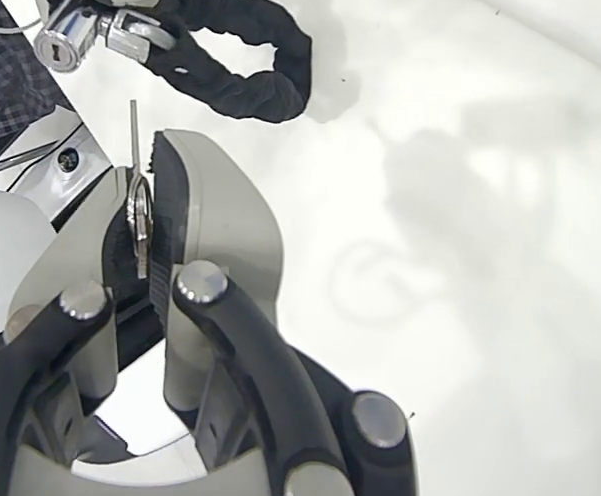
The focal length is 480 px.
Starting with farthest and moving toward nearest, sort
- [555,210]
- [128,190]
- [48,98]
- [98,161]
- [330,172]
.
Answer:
[98,161], [48,98], [330,172], [555,210], [128,190]

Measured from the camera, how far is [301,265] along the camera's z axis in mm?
445

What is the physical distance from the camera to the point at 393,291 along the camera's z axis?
427mm

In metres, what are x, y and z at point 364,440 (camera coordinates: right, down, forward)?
(0.008, 0.027, 0.076)

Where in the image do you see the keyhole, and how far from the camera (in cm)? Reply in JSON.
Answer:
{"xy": [57, 55], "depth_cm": 15.1}

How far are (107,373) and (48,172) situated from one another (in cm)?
85.0

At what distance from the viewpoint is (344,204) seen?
16.69 inches

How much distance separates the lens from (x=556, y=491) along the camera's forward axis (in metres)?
0.42

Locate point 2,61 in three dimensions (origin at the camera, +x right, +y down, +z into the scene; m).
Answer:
(-0.428, -0.267, 0.584)

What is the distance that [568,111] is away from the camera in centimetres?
36.5

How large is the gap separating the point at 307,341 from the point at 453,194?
175 millimetres

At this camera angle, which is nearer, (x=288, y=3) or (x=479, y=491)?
(x=288, y=3)

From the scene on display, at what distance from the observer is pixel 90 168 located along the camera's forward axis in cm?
79.7

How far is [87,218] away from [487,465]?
41.5 centimetres

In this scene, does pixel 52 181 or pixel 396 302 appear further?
pixel 52 181

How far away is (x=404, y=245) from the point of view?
0.42 m

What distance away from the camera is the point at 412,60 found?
0.39 m

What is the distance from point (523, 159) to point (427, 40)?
11.0cm

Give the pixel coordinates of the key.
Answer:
(135, 140)
